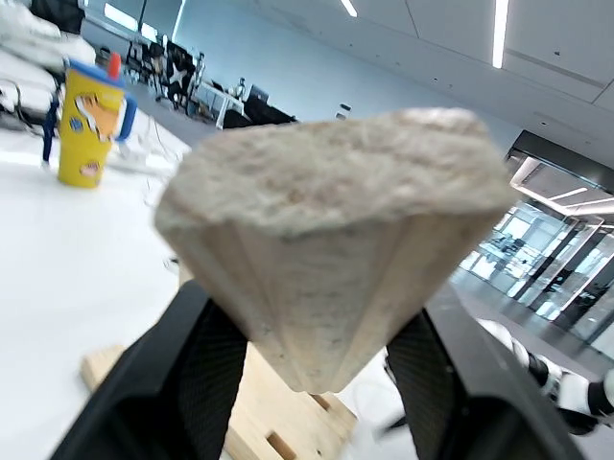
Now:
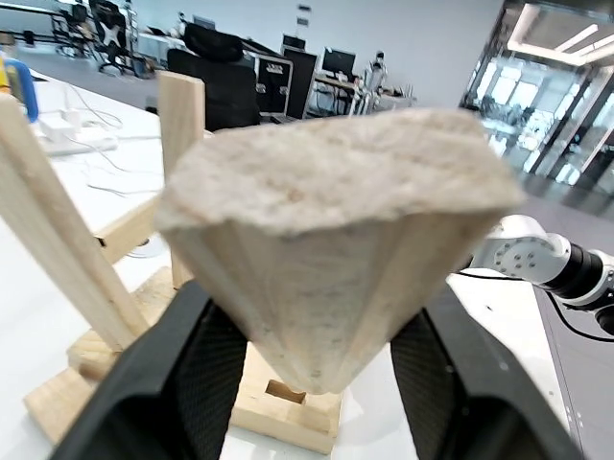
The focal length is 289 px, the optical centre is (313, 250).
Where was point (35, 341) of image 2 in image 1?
[88, 316]
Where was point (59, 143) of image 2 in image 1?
[129, 161]
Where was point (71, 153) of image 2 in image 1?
[134, 171]
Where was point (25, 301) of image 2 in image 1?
[84, 282]
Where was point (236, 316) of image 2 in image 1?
on the gripper
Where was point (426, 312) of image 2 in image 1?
on the gripper
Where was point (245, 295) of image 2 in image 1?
on the gripper
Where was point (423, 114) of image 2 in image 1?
on the gripper
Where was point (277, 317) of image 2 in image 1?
on the gripper
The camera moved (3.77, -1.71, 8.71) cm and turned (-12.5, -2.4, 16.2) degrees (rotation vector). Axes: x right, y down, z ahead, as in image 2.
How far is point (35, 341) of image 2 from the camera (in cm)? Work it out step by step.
Same point in image 1: (88, 316)
Lens distortion: small
Without the rotation = (88, 316) rotated by (12.5, 2.4, -16.2) degrees = (133, 305)
Disparity in x = 133 − 35 = 98 px
Pixels from centre = 133 − 313 = -180 px
Depth = (focal length × move right − pixels from centre × move ahead) ÷ disparity = (289 × 3.77 − (-180) × 8.71) ÷ 98 = (1089.53 − (-1567.8)) ÷ 98 = 2657.33 ÷ 98 = 27.1 cm
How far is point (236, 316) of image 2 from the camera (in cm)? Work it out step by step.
Same point in image 1: it moves with the camera, so can't triangulate
Depth by eye ≈ 6.9 cm
